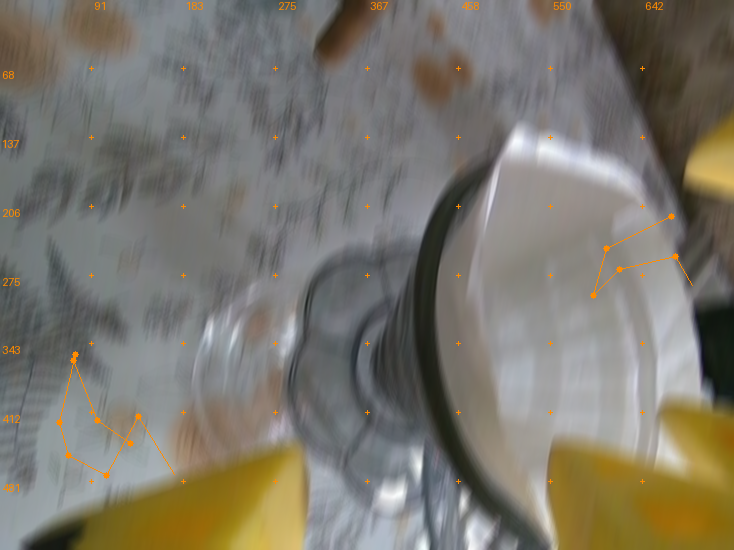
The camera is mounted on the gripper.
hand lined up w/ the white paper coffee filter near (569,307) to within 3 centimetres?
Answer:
no
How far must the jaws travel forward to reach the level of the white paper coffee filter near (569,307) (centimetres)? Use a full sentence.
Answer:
The approach depth from the fingertips to the white paper coffee filter near (569,307) is about 7.9 centimetres.
